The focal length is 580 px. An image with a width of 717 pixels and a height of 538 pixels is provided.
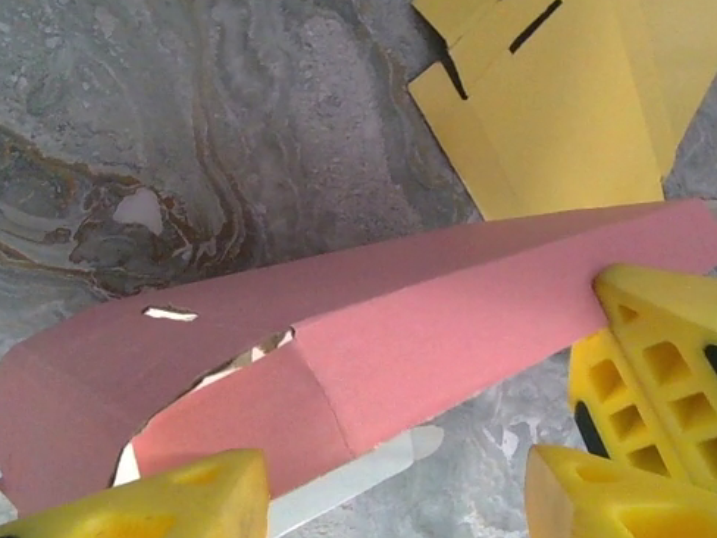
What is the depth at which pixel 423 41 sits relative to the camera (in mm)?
319

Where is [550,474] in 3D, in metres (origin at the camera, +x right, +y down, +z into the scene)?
(0.026, 0.028, 0.078)

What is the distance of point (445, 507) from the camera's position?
45.2cm

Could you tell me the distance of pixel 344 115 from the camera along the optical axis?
11.85 inches

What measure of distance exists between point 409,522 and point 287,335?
36.6cm

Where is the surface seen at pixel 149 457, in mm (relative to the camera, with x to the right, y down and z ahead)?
(-35, 32, 99)

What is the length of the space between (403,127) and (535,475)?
265 millimetres

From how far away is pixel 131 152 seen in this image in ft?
0.801

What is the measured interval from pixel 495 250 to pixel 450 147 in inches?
7.76

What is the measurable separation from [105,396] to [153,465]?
2.8 centimetres

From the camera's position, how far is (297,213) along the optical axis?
0.300 meters

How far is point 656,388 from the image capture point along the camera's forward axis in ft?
0.472

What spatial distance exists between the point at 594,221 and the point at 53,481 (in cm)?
17.0

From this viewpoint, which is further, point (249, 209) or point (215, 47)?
point (249, 209)

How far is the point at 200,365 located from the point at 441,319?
0.052 meters

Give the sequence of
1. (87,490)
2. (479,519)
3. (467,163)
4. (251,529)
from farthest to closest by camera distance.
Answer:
1. (479,519)
2. (467,163)
3. (87,490)
4. (251,529)

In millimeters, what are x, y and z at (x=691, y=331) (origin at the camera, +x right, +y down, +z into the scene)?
(82, 15, 137)

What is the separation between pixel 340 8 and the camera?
0.929 ft

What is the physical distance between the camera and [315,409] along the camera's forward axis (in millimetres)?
107

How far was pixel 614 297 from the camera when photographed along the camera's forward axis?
0.154 metres

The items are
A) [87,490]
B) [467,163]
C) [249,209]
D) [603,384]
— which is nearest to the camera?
[87,490]

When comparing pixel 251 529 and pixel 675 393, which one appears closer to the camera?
pixel 251 529
